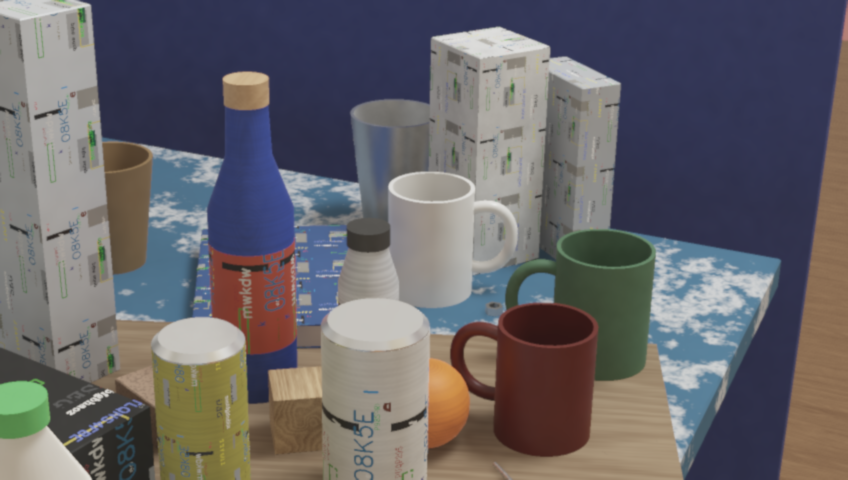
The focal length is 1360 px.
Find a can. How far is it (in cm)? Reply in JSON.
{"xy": [375, 391], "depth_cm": 80.8}
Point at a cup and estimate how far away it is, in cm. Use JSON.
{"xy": [388, 148], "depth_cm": 120.3}
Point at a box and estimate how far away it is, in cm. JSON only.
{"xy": [577, 151], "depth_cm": 114.4}
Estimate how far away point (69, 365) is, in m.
0.97
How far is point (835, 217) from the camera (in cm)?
353.5
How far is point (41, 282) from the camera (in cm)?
94.0
